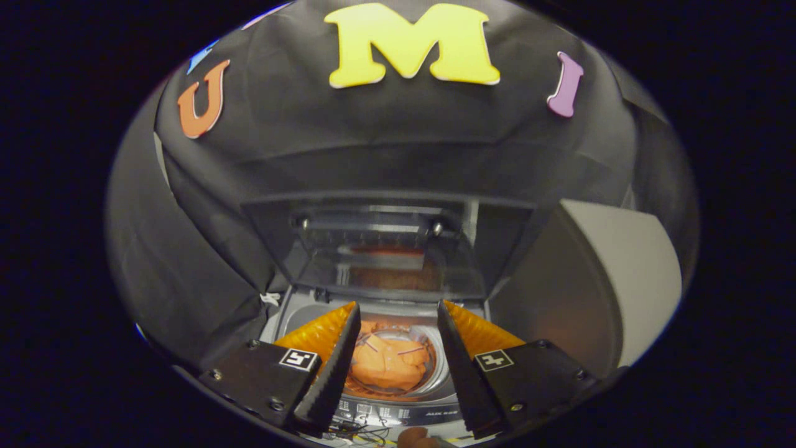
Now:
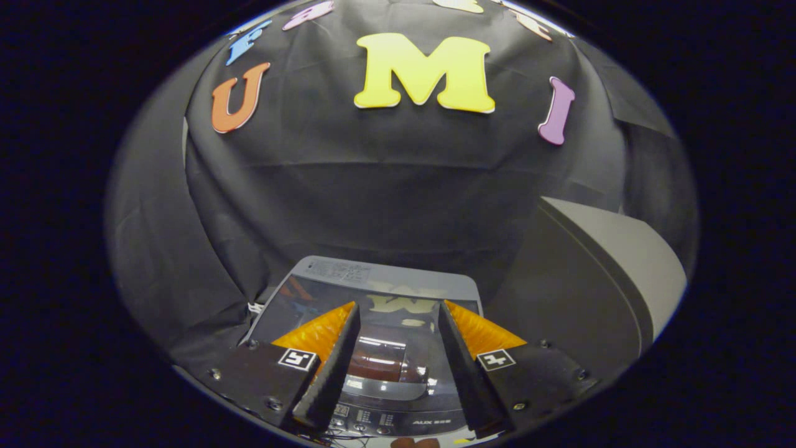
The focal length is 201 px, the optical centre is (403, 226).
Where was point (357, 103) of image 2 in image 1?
[333, 83]
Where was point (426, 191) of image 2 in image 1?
[425, 170]
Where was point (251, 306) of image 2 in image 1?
[264, 297]
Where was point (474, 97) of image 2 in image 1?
[475, 67]
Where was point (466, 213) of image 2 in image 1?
[469, 189]
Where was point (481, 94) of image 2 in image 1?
[482, 63]
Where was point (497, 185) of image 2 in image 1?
[503, 160]
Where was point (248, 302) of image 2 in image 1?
[260, 294]
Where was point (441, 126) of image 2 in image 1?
[437, 99]
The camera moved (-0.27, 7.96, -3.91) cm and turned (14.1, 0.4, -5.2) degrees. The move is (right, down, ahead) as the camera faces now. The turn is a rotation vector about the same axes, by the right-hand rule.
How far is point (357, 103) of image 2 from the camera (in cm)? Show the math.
In image 1: (333, 83)
Lens distortion: too large to triangulate
Estimated depth ≈ 41.3 cm
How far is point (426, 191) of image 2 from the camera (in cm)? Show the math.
In image 1: (425, 170)
Lens distortion: too large to triangulate
Estimated depth ≈ 55.7 cm
